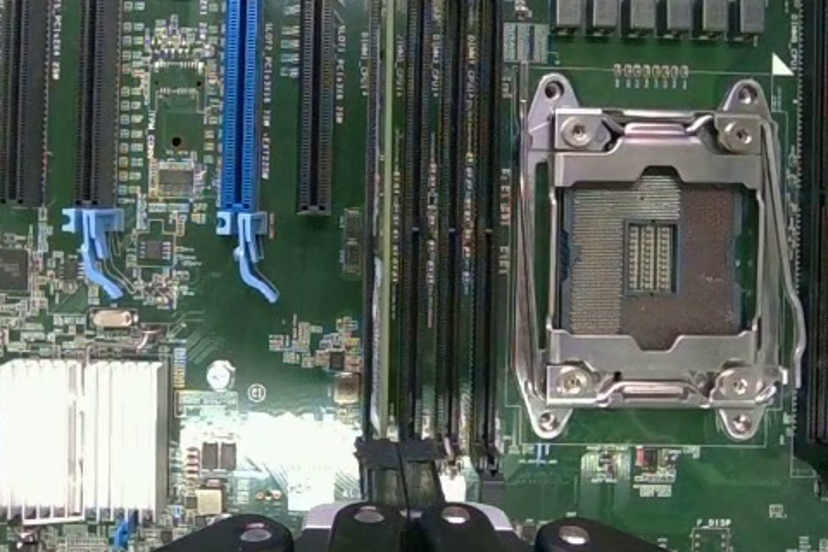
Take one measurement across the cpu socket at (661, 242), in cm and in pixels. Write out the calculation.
True size ≈ 8.3 cm
Edge pixels: (657, 407), (665, 112)
Apparent size = √((665 − 657)² + (407 − 112)²) = 295 px
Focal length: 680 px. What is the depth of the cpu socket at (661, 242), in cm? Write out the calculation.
Distance = focal length × true size / apparent size = 680 × 8.3 / 295 = 19.1 cm
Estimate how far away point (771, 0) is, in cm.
19.6
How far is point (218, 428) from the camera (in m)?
0.192
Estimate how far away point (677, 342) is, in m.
0.190
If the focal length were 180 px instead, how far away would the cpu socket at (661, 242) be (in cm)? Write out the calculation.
Distance = focal length × true size / apparent size = 180 × 8.3 / 295 = 5.1 cm
